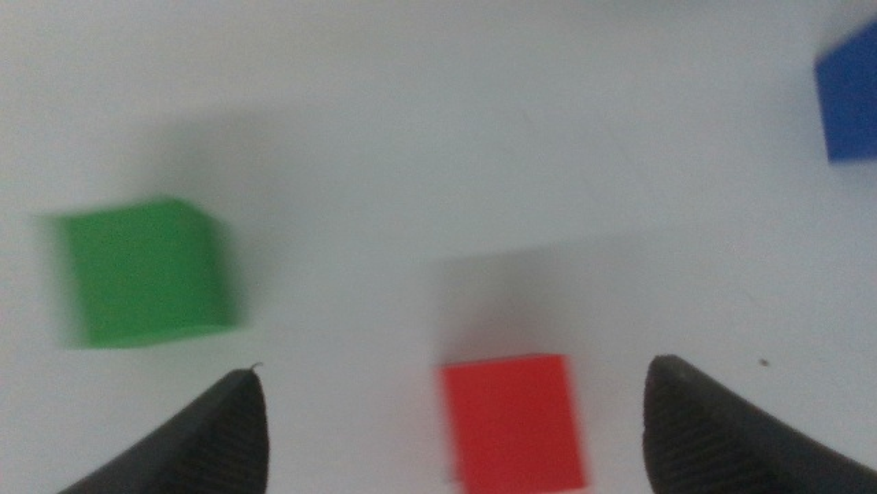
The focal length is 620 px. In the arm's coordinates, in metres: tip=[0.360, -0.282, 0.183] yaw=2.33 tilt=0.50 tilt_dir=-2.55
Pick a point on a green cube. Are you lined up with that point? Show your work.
Green cube: pixel (139, 272)
Where the gripper would land: (419, 361)
Error right in the picture: about -0.106 m
Error up in the picture: about 0.038 m
Picture right, in the arm's axes = (cos(yaw), sin(yaw)) = (cos(2.33), sin(2.33)) = (-0.688, 0.725)
Picture up, in the arm's axes = (-sin(yaw), cos(yaw)) = (-0.725, -0.688)
Move = error right * picture right + error up * picture up = -0.106 * (-0.688, 0.725) + 0.038 * (-0.725, -0.688) = (0.045, -0.103) m
New position = tip + move = (0.360, -0.282) + (0.045, -0.103) = (0.405, -0.385) m
Length of the move = sqrt(0.045^2 + (-0.103)^2) = 0.112 m
Lined up (within 0.02 m)? 0.112 >= 0.02, so no
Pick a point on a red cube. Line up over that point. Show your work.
Red cube: pixel (514, 417)
Where the gripper would land: (419, 361)
Error right in the picture: about 0.033 m
Error up in the picture: about -0.019 m
Picture right, in the arm's axes = (cos(yaw), sin(yaw)) = (cos(2.33), sin(2.33)) = (-0.688, 0.725)
Picture up, in the arm's axes = (-sin(yaw), cos(yaw)) = (-0.725, -0.688)
Move = error right * picture right + error up * picture up = 0.033 * (-0.688, 0.725) + (-0.019) * (-0.725, -0.688) = (-0.009, 0.037) m
New position = tip + move = (0.360, -0.282) + (-0.009, 0.037) = (0.351, -0.245) m
Length of the move = sqrt((-0.009)^2 + 0.037^2) = 0.038 m
Lined up already (within 0.02 m)? 0.038 >= 0.02, so no
